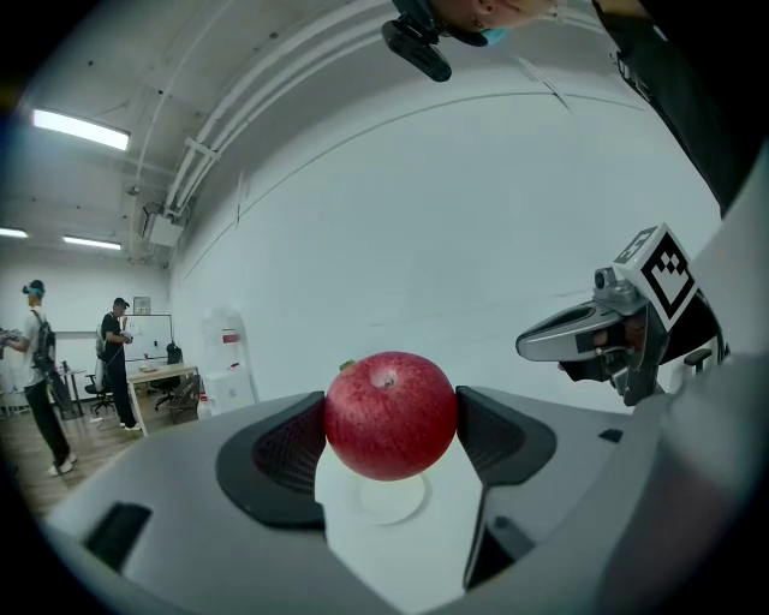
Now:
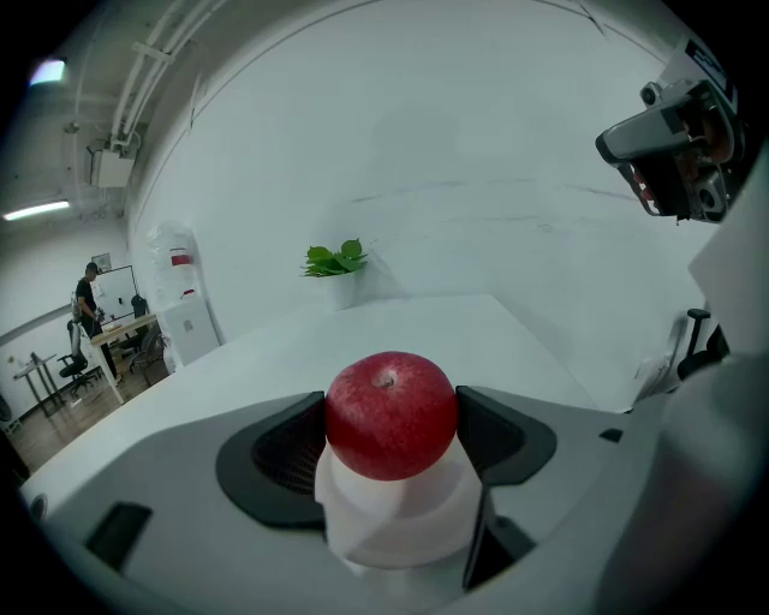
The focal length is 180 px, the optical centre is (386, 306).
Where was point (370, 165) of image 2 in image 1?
[382, 299]
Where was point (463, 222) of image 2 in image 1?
[450, 343]
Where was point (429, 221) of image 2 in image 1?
[425, 343]
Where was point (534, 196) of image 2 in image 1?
[505, 316]
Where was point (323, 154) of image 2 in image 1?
[349, 286]
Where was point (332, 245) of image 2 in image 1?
[357, 355]
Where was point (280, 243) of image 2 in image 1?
[318, 347]
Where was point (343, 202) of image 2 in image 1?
[364, 325]
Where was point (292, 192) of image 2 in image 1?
[327, 311]
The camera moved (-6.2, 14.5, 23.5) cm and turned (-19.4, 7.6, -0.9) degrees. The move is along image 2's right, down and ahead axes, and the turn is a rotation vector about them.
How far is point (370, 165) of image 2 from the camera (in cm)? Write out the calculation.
Match in image 1: (382, 299)
Lens distortion: too large to triangulate
Depth ≈ 45.8 cm
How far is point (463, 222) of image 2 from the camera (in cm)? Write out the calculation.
Match in image 1: (450, 343)
Lens distortion: too large to triangulate
Depth ≈ 45.0 cm
